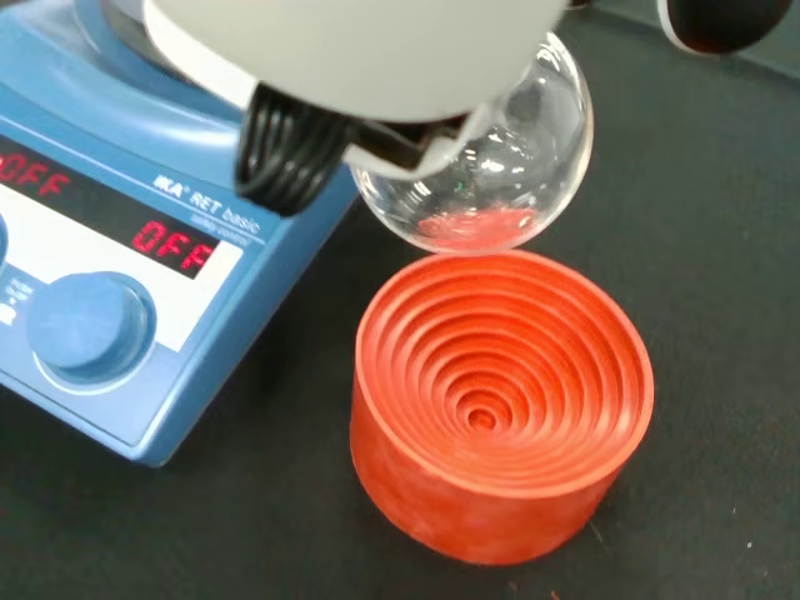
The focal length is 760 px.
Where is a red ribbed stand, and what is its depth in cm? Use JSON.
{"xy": [504, 390], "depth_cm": 26.9}
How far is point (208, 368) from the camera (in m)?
0.244
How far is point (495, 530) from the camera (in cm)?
22.9
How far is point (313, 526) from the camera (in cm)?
25.0
